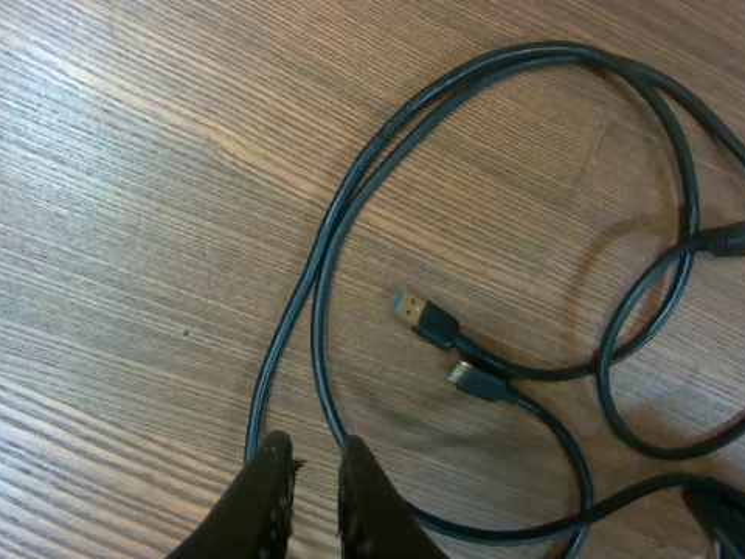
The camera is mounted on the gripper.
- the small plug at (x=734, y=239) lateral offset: right 8 in
